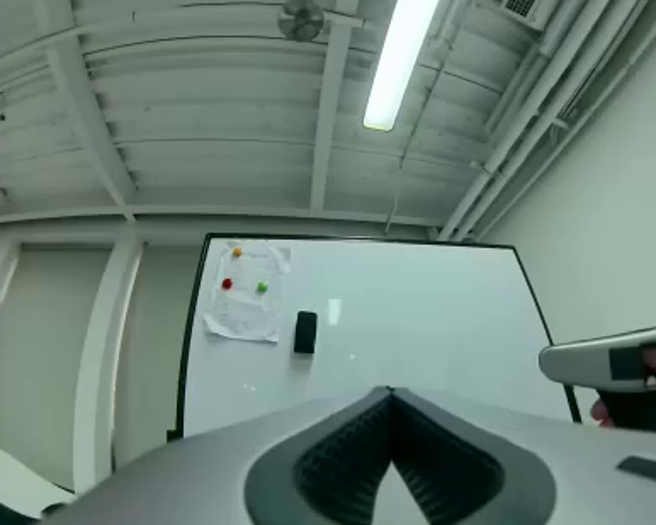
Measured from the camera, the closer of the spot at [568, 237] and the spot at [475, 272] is the spot at [475, 272].
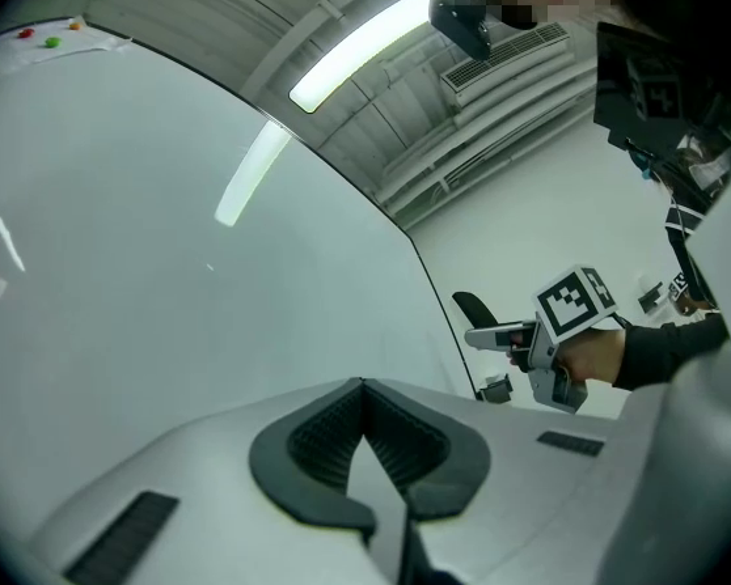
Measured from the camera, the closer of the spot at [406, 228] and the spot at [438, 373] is the spot at [438, 373].
